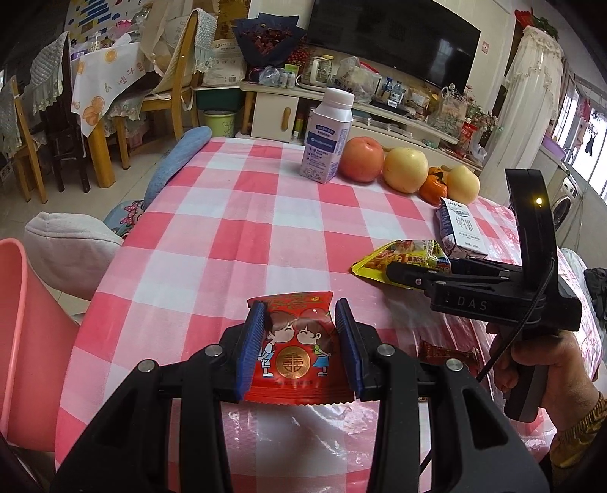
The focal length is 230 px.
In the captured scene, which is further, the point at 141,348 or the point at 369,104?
the point at 369,104

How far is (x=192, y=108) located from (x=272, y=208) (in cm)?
138.1

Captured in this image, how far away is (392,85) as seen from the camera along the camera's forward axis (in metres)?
1.199

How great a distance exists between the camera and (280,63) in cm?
106.0

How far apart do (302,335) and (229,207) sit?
19.0 centimetres

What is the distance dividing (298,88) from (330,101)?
3.579 ft

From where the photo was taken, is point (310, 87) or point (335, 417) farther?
point (310, 87)

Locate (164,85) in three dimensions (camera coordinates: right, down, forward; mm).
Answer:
(-690, -823, 818)

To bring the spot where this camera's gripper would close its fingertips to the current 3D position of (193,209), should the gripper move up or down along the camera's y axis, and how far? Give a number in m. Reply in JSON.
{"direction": "up", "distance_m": 0.078}

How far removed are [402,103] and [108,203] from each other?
186.4 centimetres

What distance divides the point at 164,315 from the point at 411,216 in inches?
12.99

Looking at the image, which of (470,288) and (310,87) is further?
(310,87)

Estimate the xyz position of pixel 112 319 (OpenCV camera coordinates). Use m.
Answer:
(-0.149, 0.057, 0.134)

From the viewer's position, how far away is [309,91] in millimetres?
1089

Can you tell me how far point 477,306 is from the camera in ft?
0.354

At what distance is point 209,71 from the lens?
1041 mm

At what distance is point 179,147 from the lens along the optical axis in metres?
0.308

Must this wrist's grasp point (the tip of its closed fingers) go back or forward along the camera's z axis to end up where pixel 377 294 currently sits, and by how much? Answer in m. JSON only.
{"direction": "forward", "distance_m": 0.072}

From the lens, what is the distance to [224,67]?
104.8cm

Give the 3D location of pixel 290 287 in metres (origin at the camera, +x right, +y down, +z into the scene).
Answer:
(-0.008, 0.033, 0.192)

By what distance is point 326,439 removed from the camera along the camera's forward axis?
111 mm

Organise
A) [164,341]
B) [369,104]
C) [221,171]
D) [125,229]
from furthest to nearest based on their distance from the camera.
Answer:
[369,104]
[125,229]
[221,171]
[164,341]

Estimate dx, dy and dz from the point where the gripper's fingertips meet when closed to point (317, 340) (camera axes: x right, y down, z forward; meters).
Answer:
(0.008, 0.009, -0.028)

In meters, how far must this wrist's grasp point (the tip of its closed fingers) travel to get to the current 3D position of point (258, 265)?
0.083

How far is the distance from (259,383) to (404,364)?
64 millimetres

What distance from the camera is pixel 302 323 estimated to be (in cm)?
10.7

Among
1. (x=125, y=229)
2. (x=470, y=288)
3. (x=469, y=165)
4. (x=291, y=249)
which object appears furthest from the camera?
(x=469, y=165)
